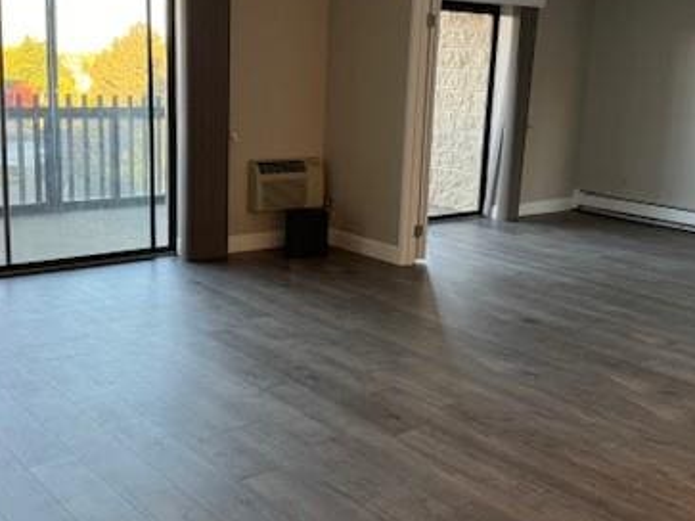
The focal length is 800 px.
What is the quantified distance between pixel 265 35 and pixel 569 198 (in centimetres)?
396

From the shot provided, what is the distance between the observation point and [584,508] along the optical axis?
8.91ft

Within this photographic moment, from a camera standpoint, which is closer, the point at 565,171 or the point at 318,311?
the point at 318,311

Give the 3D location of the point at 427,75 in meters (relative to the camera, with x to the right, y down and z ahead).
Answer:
(0.57, -1.32, 5.65)

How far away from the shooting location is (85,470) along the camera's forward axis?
111 inches

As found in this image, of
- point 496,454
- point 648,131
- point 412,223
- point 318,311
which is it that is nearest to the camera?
point 496,454

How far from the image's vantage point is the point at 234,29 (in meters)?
5.67

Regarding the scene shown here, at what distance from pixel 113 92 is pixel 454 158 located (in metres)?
3.62

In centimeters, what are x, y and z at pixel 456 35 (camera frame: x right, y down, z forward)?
(103, -213, 746)

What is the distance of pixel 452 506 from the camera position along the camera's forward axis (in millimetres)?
2696

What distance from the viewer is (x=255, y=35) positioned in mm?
5793

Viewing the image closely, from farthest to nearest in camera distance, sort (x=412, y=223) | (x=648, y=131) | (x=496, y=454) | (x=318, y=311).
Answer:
(x=648, y=131)
(x=412, y=223)
(x=318, y=311)
(x=496, y=454)

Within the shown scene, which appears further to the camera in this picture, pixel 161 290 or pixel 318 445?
pixel 161 290

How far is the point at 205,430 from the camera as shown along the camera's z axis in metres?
3.16

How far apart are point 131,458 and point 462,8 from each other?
5533 mm

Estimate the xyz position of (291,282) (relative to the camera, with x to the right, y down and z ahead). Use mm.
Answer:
(-368, 142, 5320)

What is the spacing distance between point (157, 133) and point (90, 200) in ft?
2.18

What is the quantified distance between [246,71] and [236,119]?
0.36m

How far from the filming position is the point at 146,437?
3082mm

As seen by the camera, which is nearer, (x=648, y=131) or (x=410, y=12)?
(x=410, y=12)

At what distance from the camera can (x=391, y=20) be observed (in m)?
5.66

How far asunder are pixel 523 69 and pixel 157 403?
527 cm

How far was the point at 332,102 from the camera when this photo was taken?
6257 mm
